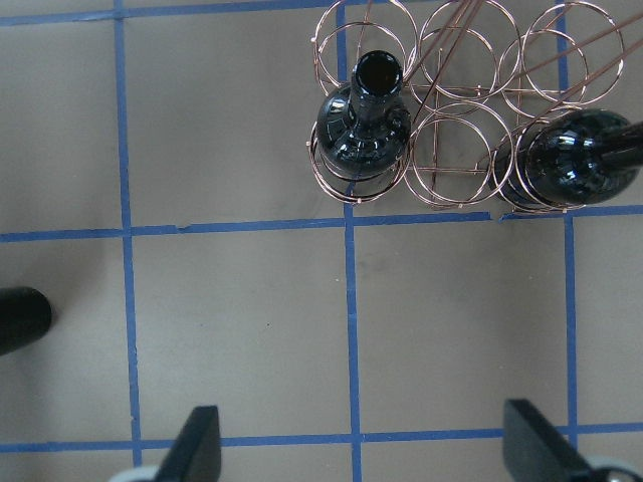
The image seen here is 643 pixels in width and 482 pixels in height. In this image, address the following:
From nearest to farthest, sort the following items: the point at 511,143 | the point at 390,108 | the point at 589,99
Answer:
the point at 390,108, the point at 511,143, the point at 589,99

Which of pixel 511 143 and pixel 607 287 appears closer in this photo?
pixel 511 143

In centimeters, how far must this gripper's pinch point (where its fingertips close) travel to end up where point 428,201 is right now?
33.2

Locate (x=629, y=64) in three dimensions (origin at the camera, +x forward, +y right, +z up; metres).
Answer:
(0.497, 0.325, 0.187)

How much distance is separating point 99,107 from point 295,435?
0.421 metres

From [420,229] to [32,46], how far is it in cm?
47.2

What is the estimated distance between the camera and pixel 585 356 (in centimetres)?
50.5

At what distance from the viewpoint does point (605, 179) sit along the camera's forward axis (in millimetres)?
324

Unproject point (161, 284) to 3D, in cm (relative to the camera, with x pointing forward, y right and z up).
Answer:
(51.3, -18.4, -5.2)

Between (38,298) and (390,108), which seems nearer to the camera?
(390,108)

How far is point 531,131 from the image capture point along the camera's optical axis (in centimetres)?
38.7

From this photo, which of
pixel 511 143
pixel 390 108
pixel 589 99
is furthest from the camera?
pixel 589 99

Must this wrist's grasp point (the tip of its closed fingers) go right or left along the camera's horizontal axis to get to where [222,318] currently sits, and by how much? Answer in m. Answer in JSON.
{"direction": "left", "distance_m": 0.127}

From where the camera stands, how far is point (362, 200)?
0.455 meters

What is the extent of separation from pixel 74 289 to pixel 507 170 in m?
0.465

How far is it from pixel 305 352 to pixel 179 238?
7.40 inches

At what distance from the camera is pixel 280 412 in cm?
51.4

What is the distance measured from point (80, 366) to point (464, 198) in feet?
1.522

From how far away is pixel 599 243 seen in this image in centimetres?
50.1

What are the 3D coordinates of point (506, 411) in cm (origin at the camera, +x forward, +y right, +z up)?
(14.4, 5.6, -5.4)

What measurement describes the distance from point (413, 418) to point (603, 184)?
31.5 cm

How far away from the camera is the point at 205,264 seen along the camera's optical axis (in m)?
0.511

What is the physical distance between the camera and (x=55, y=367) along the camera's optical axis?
518 mm

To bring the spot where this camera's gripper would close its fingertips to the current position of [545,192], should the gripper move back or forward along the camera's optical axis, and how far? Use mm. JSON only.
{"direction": "forward", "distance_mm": 210}

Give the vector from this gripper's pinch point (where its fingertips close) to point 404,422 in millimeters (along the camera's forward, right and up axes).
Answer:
(351, 74, -143)

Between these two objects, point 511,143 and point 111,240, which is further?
point 111,240

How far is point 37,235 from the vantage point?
20.26 inches
